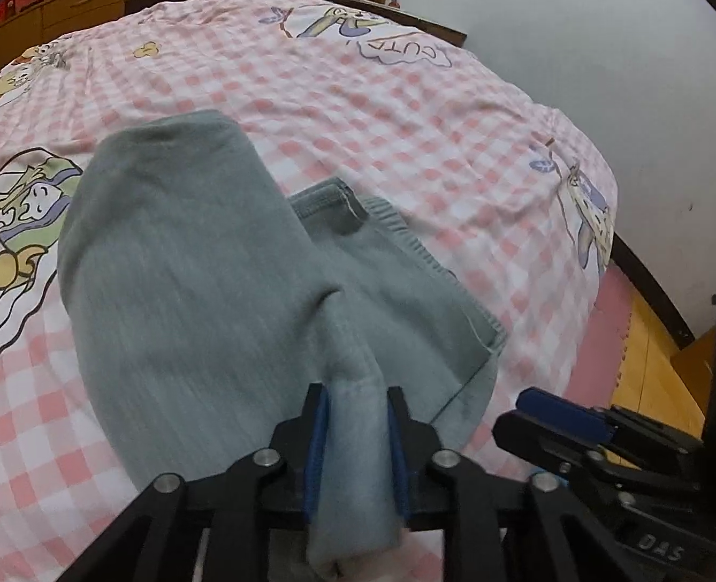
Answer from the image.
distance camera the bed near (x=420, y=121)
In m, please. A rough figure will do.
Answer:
0.34 m from the camera.
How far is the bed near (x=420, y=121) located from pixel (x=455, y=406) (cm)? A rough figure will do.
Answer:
Approximately 31 cm.
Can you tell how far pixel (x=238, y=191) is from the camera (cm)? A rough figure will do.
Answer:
I'd estimate 13 cm.
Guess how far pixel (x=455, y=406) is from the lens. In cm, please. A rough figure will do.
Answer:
Estimated at 16 cm.
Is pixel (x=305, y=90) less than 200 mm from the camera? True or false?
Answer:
False.
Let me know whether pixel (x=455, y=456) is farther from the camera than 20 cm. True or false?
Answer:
False.
